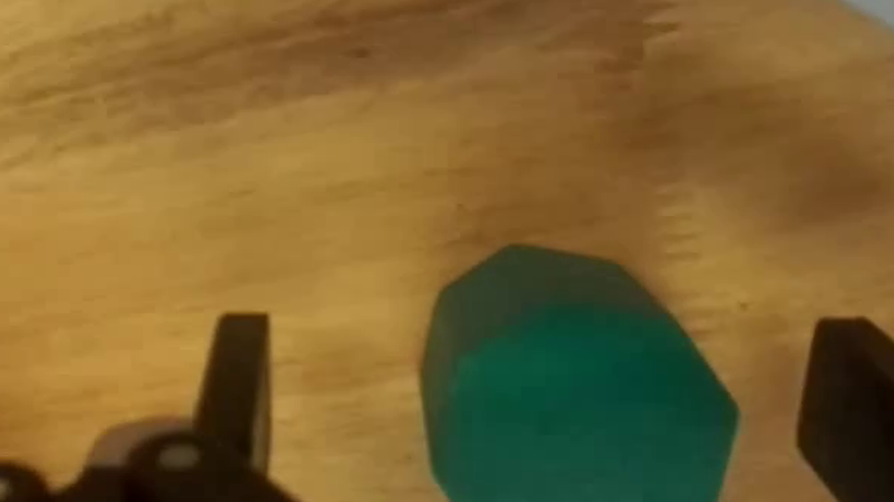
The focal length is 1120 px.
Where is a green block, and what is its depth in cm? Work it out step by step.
Location: (587, 440)
Endpoints: (446, 497), (684, 331)
Size in the image = sqrt((684 - 446)**2 + (497 - 331)**2) = 290 px
True size ~ 3.7 cm
Depth = focal length * true size / size in the image = 1120 * 3.7 / 290 = 14.3 cm
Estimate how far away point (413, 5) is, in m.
0.171
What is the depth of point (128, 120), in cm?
17.6
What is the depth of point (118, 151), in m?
0.177
